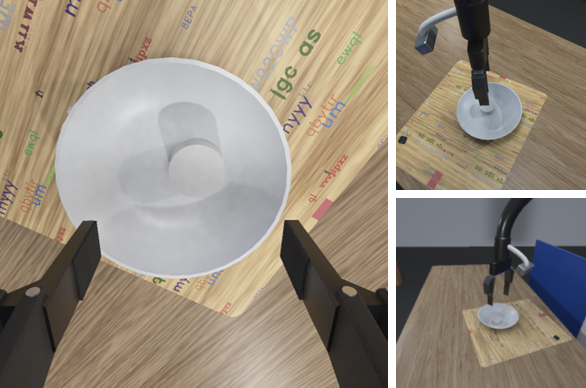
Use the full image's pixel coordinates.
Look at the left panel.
Operator: Between the spot at [265, 31] and the spot at [191, 221], what's closest to the camera?
Robot: The spot at [265, 31] is closest.
Operator: What's the distance to the bowl near [136, 153] from the camera position? Roughly is fine.
Robot: Around 0.27 m.
Operator: Is the spot at [135, 0] less than 0.4 m from the camera? Write 1 for yes and 0 for no.
Robot: 1
Operator: With the spot at [70, 14] as zero, what's the depth of the spot at [162, 176]? Roughly is fine.
Robot: 0.05 m farther.
Operator: How far away does the spot at [157, 115] sit from the point where this was shot? Roughly is fine.
Robot: Maybe 0.26 m.
Operator: Need depth of the spot at [373, 63] from the camera. Roughly is fine.
Robot: Maybe 0.24 m.
Operator: Based on this photo, what's the distance between the spot at [162, 176] and the bowl near [136, 153]? Roughly is fine.
Robot: That's roughly 0.03 m.
